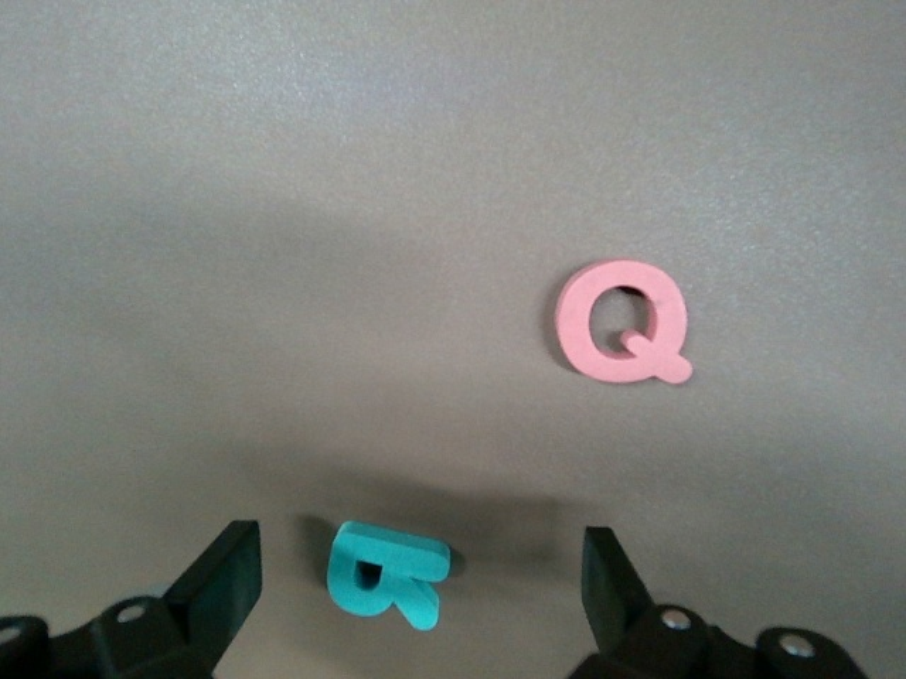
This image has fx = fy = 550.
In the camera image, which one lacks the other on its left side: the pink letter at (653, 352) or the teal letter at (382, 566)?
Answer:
The teal letter
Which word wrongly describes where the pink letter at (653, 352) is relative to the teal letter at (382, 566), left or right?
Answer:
Left
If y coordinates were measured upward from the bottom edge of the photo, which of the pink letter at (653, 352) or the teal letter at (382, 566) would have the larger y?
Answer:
The pink letter
